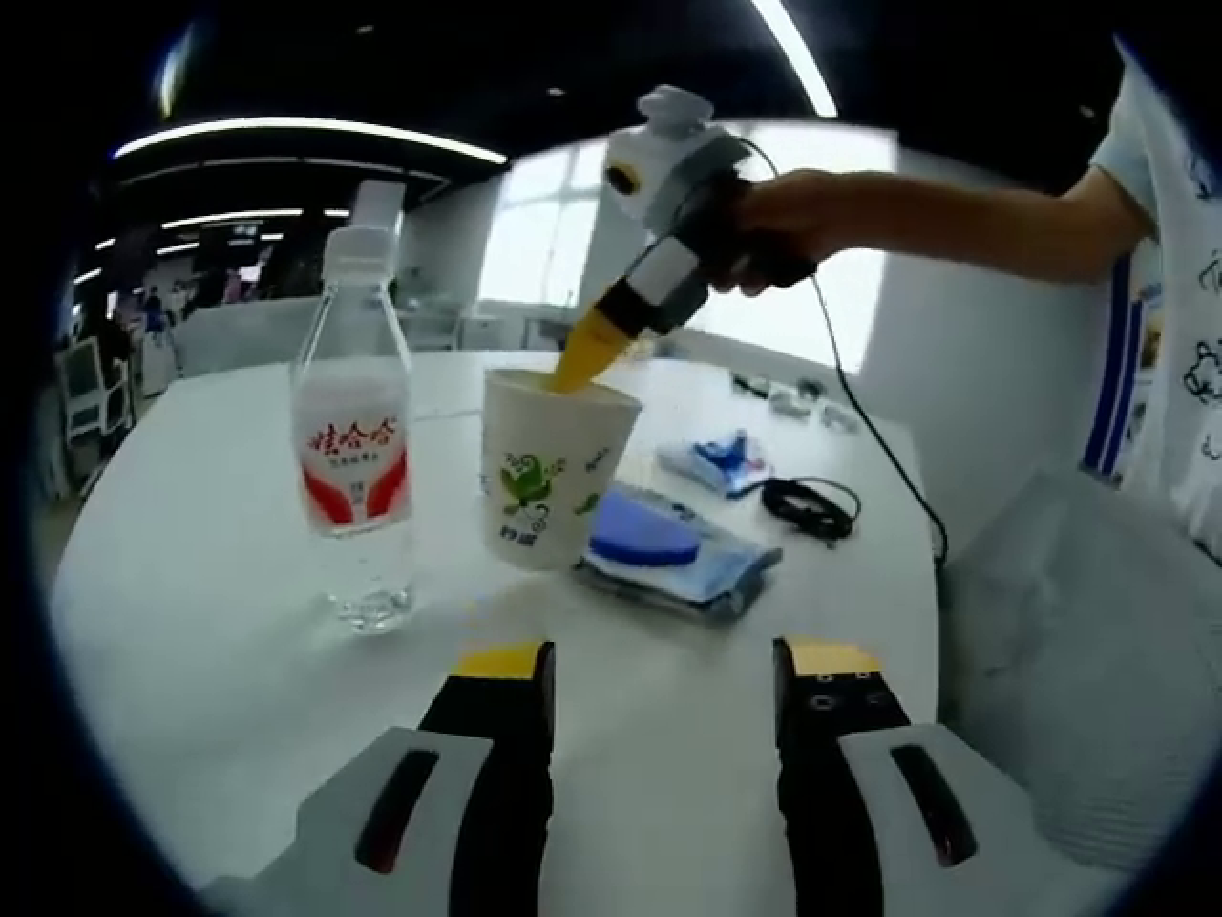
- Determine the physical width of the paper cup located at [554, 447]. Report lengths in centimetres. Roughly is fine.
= 6
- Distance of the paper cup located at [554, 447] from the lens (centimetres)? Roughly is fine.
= 16
